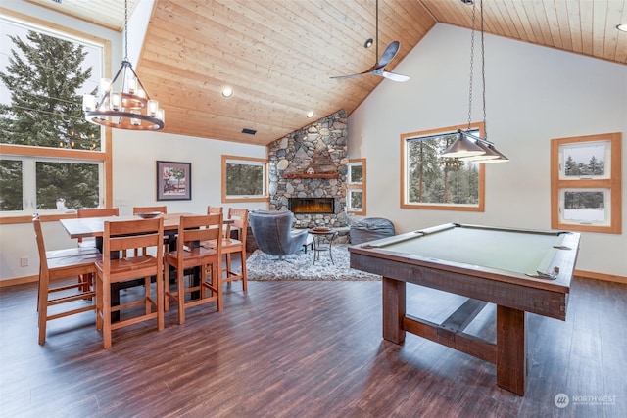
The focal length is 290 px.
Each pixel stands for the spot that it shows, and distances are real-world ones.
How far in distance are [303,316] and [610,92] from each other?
5499 millimetres

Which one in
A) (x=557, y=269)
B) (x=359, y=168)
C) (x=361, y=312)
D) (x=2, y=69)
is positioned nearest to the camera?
(x=557, y=269)

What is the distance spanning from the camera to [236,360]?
237cm

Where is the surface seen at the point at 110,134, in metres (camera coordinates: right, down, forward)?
(-3.45, -1.26, 4.98)

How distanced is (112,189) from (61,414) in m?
4.11

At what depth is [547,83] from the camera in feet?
16.0

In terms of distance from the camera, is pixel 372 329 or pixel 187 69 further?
pixel 187 69

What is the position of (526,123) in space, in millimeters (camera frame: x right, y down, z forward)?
(3702, -1481, 5090)

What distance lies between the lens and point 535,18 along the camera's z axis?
4102mm

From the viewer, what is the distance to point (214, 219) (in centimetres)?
329

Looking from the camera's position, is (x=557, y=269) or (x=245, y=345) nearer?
(x=557, y=269)

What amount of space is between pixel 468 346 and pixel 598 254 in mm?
4024

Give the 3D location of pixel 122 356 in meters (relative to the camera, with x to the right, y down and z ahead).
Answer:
(-1.57, 1.22, 2.42)

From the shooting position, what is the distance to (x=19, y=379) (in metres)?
2.13

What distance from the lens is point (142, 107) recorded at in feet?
11.0

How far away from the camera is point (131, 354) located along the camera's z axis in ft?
8.03

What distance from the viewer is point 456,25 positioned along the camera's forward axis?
19.1 feet

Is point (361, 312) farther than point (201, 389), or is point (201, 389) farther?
point (361, 312)

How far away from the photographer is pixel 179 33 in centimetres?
408

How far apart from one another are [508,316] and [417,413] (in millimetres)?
890

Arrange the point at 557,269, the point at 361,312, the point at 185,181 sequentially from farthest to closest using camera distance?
the point at 185,181 > the point at 361,312 > the point at 557,269

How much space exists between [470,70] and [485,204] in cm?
259

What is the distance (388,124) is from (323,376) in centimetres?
599
